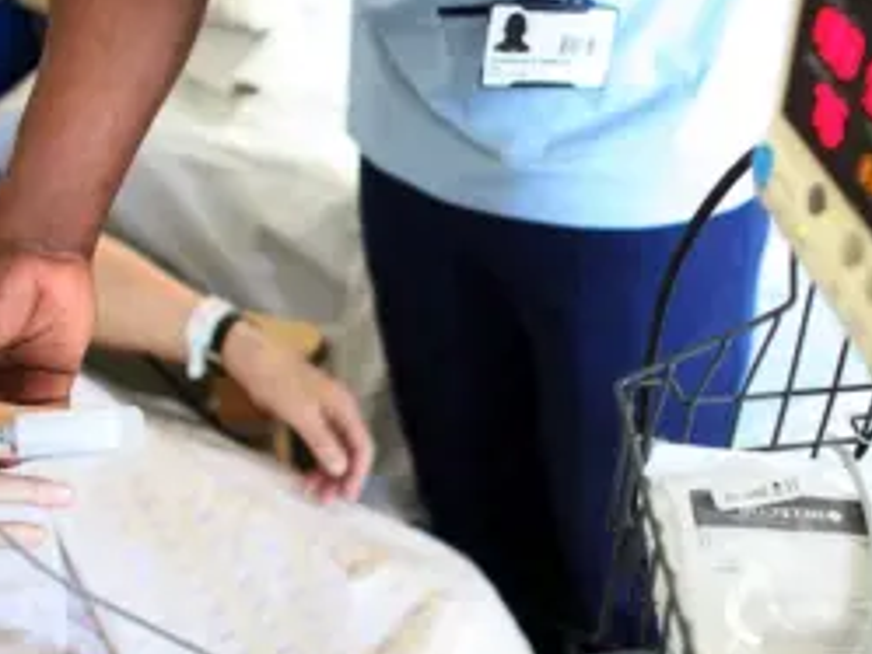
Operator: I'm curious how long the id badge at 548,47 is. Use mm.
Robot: 83 mm
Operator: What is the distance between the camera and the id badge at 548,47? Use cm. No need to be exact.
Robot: 121 cm
